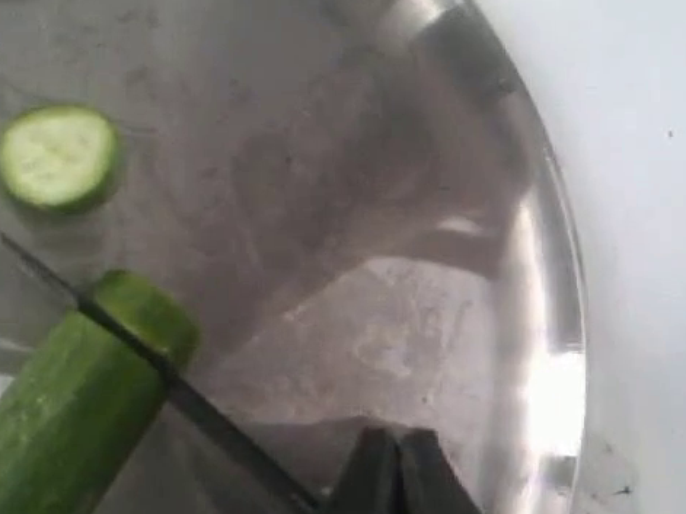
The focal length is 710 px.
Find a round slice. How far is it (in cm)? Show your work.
Pixel: (61, 155)
Edges: (56, 105), (56, 210)
Apparent size = 210 - 105 = 105 px
Physical size ≈ 2.2 cm
Depth = focal length × physical size / apparent size = 710 × 2.2 / 105 = 14.9 cm
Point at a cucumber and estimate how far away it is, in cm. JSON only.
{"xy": [41, 446], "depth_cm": 13.0}
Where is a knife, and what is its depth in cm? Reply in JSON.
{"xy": [225, 427], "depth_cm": 17.3}
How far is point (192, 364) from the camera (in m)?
0.169
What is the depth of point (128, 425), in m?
0.142
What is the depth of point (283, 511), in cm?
18.1
